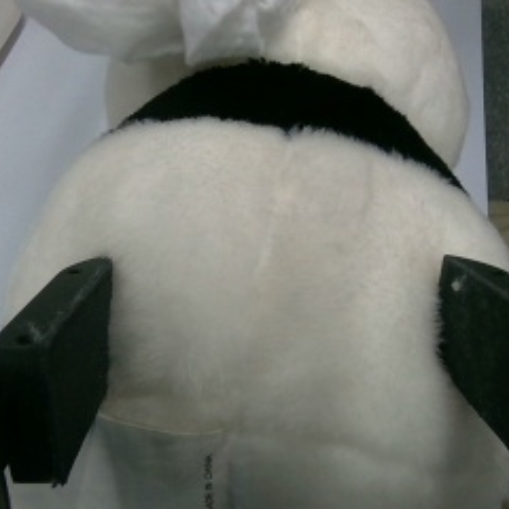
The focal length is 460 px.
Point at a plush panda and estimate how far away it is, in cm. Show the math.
Location: (266, 198)
Endpoints: (22, 254), (507, 254)
Size in the image = 507 - 22 = 485 px
Real size ~ 10.8 cm
Distance = focal length * real size / size in the image = 460 * 10.8 / 485 = 10.2 cm
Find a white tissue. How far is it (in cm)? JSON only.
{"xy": [219, 34], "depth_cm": 10.7}
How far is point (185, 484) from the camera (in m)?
0.088
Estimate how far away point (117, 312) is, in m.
0.090
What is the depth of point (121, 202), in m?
0.094
